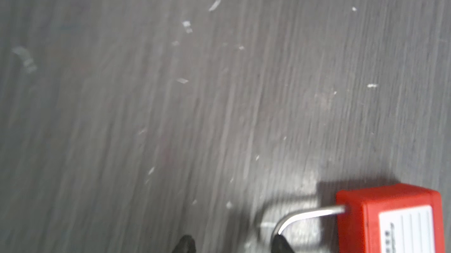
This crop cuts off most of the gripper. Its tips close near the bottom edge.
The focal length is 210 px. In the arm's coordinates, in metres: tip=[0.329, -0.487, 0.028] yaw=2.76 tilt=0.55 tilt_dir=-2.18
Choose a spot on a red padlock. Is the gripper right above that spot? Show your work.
Red padlock: at (391, 218)
Where the gripper would land: (226, 237)
Gap right in the picture ≈ 0.076 m
Gap up in the picture ≈ 0.011 m
Picture right, in the arm's axes = (cos(yaw), sin(yaw)) = (cos(2.76), sin(2.76)) = (-0.928, 0.372)
Picture up, in the arm's axes = (-sin(yaw), cos(yaw)) = (-0.372, -0.928)
Move = gap right · picture right + gap up · picture up = 0.076 · (-0.928, 0.372) + 0.011 · (-0.372, -0.928) = (-0.075, 0.018) m
Goal = tip + move = (0.329, -0.487) + (-0.075, 0.018) = (0.254, -0.469) m
Length of the move = √((-0.075)² + 0.018²) = 0.077 m
Lined up (within 0.02 m)? 0.077 ≥ 0.02, so no
